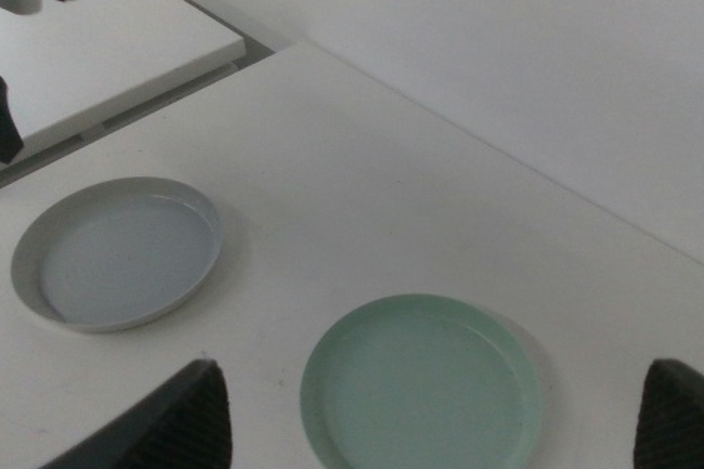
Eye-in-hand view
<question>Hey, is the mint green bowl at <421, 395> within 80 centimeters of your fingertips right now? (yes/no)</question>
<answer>yes</answer>
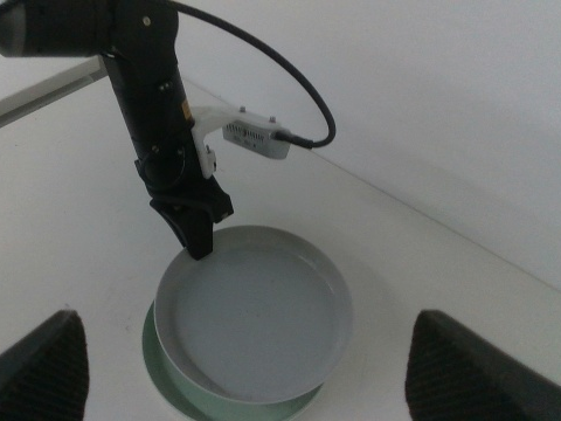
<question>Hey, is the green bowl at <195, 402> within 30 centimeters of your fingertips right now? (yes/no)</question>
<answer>no</answer>
